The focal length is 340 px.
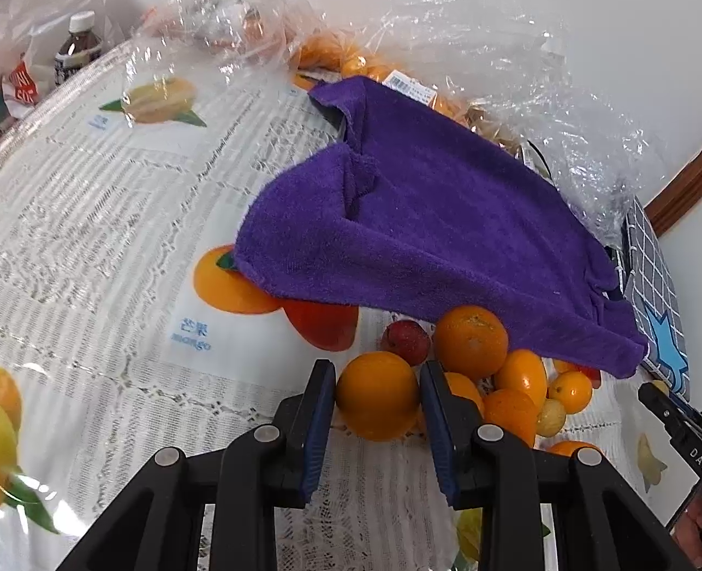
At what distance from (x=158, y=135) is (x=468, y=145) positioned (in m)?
0.282

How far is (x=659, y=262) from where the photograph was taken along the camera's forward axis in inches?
15.85

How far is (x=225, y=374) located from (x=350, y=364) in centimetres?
5.2

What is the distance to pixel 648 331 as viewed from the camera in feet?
1.022

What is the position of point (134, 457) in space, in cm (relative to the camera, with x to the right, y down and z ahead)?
(-8.2, 6.2, 9.3)

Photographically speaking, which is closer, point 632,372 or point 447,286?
point 447,286

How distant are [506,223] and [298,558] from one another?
305mm

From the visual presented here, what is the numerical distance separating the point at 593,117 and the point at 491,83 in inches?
5.63

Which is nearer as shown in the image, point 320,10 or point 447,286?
point 447,286

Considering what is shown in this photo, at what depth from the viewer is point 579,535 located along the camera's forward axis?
0.134 feet

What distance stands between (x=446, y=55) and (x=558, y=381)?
38.3 centimetres

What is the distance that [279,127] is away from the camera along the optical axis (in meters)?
0.234

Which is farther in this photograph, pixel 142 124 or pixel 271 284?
pixel 142 124

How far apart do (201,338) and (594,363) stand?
0.990 ft

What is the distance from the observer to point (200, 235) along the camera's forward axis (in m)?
0.156

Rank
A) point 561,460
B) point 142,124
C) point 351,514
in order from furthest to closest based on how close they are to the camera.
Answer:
point 142,124 → point 351,514 → point 561,460

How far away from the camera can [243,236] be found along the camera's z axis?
5.99 inches

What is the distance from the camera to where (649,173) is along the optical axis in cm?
47.5

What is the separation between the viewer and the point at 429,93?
12.93 inches

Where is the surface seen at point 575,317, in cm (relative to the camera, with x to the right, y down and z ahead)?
(15.5, 2.3, 19.5)

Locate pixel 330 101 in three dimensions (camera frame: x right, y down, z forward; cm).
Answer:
(-1.8, -14.2, 23.2)

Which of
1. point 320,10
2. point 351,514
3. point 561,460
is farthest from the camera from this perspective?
point 320,10

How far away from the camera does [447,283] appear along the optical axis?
0.169 meters
